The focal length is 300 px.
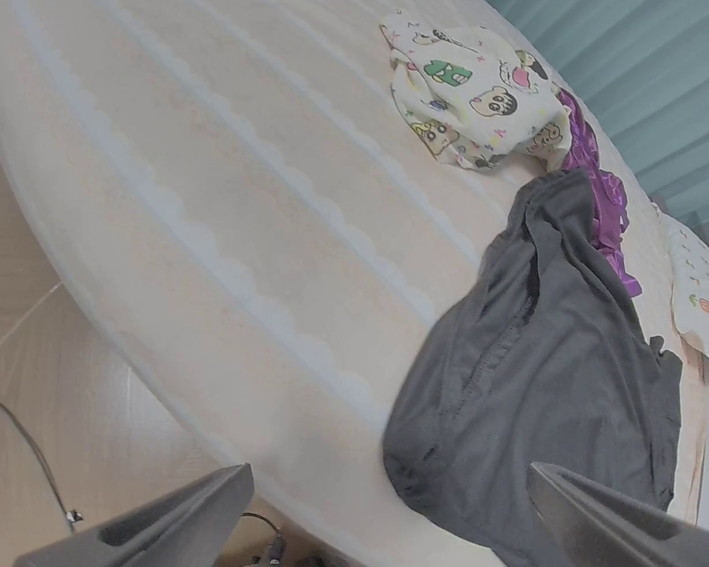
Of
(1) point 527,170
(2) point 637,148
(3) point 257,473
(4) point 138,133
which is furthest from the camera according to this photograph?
(2) point 637,148

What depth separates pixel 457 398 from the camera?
0.176m

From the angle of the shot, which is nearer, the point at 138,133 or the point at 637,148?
the point at 138,133

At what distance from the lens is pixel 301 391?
14.9 cm

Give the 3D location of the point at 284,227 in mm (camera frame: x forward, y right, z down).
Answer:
(180, -42, -34)

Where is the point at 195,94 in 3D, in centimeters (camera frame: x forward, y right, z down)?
(19.0, -11.6, -13.8)

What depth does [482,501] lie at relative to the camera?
6.17 inches

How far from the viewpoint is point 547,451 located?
19.3cm

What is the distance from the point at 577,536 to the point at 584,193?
15.10 inches

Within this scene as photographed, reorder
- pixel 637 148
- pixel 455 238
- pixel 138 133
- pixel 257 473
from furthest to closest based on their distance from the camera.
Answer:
pixel 637 148
pixel 455 238
pixel 138 133
pixel 257 473

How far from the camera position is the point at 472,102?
0.255 m

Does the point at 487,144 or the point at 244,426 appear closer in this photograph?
the point at 244,426

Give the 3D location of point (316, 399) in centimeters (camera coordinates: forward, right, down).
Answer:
(15.1, -2.1, 6.1)

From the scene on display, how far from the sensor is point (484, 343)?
20.4cm

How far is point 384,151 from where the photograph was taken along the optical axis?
24.5 cm

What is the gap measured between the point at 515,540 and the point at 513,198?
0.333 metres

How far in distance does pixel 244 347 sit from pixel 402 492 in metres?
0.117

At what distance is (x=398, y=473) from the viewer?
0.144m

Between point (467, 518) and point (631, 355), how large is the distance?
14.96 inches

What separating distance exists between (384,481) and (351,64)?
14.36 inches

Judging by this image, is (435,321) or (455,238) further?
(455,238)

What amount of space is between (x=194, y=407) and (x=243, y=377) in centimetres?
3.2

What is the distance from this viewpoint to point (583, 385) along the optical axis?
244 millimetres
